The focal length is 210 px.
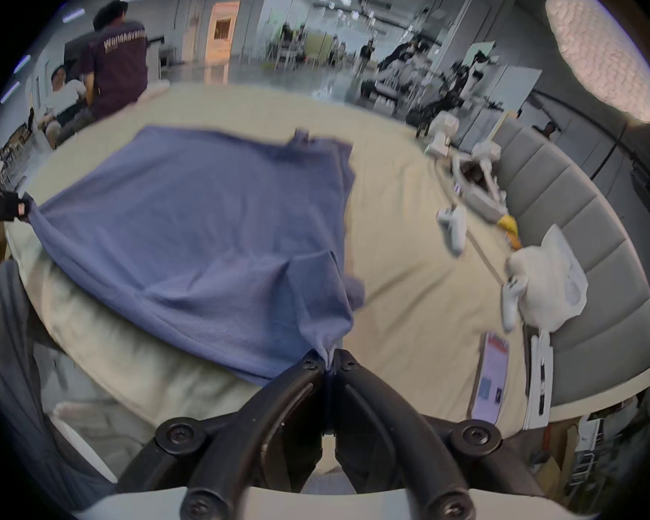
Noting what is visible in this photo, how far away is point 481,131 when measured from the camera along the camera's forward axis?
6.307 feet

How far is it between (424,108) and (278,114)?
2.30 meters

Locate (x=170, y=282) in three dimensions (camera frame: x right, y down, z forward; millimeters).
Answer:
(-166, 24, 184)

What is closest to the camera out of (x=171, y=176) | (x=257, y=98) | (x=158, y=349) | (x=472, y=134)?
(x=158, y=349)

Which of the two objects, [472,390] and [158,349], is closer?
[158,349]

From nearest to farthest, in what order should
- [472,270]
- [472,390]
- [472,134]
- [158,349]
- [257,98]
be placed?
[158,349], [472,390], [472,270], [257,98], [472,134]

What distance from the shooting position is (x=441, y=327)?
10.52 inches

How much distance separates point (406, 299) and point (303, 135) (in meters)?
0.38

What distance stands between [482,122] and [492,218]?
2.85 m

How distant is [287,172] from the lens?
0.35 metres

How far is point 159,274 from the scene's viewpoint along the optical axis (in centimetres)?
19.2

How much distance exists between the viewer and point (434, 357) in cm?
24.0

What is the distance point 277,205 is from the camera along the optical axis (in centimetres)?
30.9

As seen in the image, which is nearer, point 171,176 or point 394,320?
point 394,320

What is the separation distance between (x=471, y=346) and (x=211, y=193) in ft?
1.60

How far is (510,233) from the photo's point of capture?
48.9 cm

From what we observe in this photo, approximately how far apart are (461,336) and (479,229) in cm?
33.7

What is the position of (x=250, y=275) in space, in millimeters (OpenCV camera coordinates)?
(-79, 16, 211)

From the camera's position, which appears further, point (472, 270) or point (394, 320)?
point (472, 270)

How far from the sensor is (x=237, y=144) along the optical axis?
38.5cm

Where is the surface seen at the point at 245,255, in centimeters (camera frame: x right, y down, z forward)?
(-9.9, -0.6, 24.9)

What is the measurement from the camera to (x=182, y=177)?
0.982 feet

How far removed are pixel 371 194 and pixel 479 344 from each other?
1.132ft
